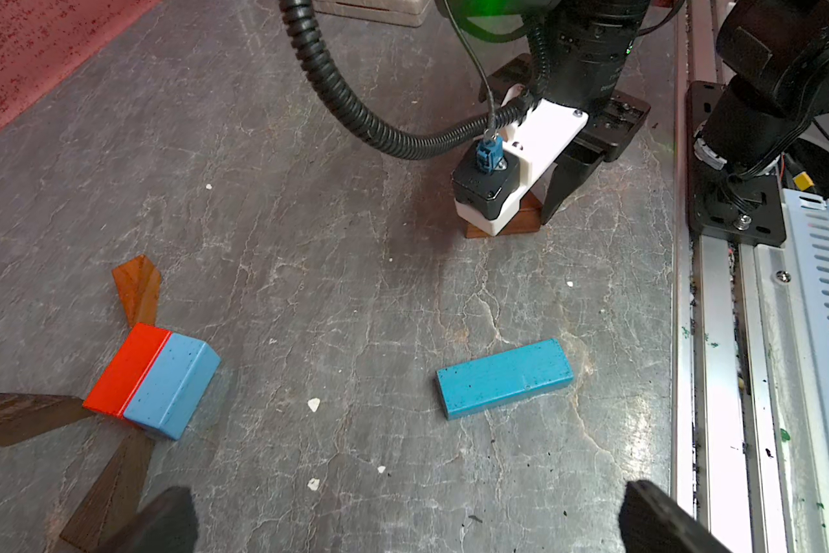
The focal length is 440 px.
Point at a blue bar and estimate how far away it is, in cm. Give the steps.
Position in the image: (531, 370)
Edges: (442, 395), (567, 359)
Span in pixels = √((567 − 442)² + (395 − 359)²) = 130 px
Actual span ≈ 9.0 cm
Distance from the camera = focal length × actual span / span in pixels = 440 × 9.0 / 130 = 30.5 cm
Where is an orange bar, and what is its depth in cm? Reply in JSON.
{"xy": [108, 399], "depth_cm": 28.5}
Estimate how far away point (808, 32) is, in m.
0.287
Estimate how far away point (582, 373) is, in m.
0.312
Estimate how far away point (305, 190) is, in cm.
42.2
